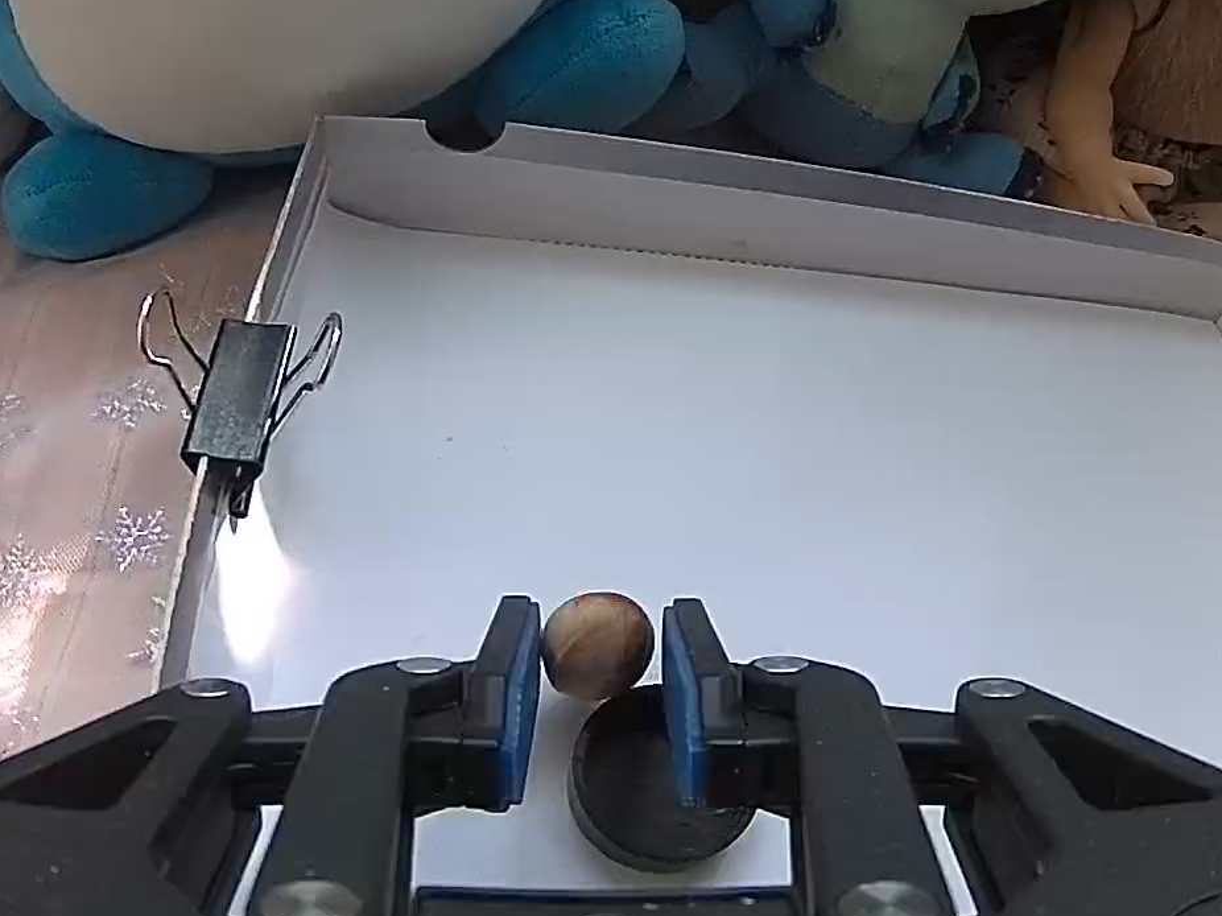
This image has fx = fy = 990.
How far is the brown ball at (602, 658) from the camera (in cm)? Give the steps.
Real span: about 1.8 cm
Edges: (581, 594), (615, 696)
Apparent span = sqrt((615 - 581)^2 + (696 - 594)^2) = 108 px
Depth = focal length * real span / apparent span = 990 * 1.8 / 108 = 16.5 cm
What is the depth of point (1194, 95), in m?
0.317
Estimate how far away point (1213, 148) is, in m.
0.332
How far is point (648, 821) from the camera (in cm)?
15.6
